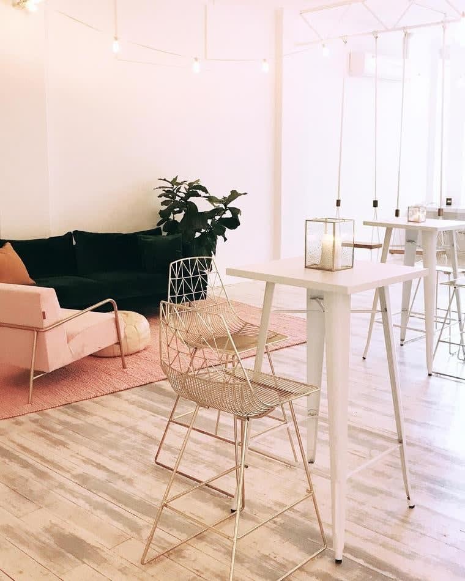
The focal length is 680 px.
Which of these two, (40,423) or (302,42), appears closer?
(40,423)

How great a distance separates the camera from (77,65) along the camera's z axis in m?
6.43

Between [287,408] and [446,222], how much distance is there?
198 centimetres

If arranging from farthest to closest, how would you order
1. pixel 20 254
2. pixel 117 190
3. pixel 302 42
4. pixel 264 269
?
pixel 302 42
pixel 117 190
pixel 20 254
pixel 264 269

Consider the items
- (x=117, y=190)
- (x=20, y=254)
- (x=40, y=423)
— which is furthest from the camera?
(x=117, y=190)

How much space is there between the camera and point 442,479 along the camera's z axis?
321 cm

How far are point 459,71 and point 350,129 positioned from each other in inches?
87.1

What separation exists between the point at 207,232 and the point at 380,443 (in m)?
3.68

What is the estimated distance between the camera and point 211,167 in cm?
775

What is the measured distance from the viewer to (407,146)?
10445 mm

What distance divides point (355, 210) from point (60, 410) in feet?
21.2

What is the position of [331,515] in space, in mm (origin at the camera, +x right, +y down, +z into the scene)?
(389, 882, 2672)

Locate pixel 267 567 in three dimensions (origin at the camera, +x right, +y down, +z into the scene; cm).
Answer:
(13, 102, 251)

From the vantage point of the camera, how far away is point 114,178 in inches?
271

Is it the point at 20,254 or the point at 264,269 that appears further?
the point at 20,254

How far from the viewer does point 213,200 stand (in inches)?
269

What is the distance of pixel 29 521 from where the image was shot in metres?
2.83

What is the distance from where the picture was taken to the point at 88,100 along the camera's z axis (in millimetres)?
6566

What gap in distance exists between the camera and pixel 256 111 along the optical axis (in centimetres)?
812

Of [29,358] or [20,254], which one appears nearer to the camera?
[29,358]

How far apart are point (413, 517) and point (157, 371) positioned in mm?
2432

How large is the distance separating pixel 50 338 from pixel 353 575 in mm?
2485

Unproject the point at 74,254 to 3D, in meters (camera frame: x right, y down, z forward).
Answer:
(-1.44, -0.33, 6.22)
